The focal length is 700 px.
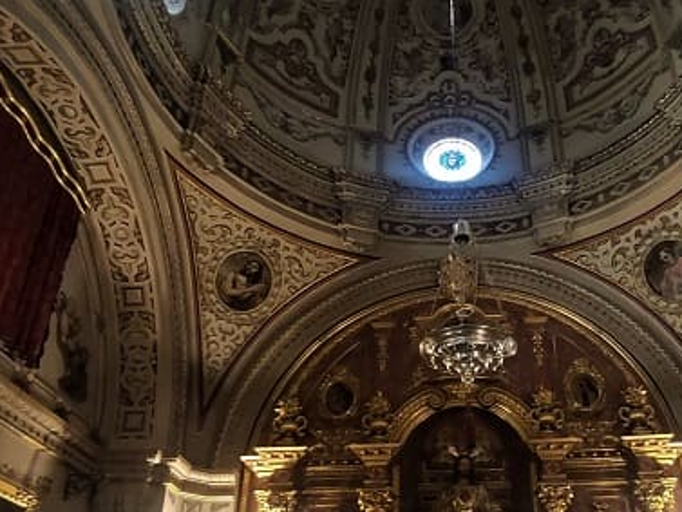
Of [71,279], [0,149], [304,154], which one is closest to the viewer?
[0,149]

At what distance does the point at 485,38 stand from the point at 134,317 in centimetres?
862

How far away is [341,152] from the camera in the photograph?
44.7 ft

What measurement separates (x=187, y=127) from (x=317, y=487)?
229 inches

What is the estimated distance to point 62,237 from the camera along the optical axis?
32.9ft

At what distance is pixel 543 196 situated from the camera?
40.2ft

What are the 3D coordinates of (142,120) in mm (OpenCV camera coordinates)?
(-2600, -1752, 10426)

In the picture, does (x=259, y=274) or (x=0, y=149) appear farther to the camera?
(x=259, y=274)

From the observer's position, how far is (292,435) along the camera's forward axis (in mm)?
11348

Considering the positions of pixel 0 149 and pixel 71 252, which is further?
pixel 71 252

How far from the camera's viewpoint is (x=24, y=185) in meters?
9.47

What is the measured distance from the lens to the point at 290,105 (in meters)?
13.5

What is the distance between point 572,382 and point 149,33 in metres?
8.18

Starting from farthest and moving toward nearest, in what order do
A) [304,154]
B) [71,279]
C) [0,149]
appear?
1. [304,154]
2. [71,279]
3. [0,149]

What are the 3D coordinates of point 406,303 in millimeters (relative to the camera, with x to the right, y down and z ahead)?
(1208, 872, 12638)

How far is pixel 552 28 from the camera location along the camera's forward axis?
14.0m

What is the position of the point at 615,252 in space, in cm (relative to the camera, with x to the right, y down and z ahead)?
(474, -7, 1167)

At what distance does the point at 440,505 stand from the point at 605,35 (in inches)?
362

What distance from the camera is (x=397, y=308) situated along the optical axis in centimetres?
1265

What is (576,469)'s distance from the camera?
34.1ft

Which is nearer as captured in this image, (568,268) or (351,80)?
(568,268)

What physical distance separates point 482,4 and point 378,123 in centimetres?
325

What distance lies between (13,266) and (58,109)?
6.78 ft
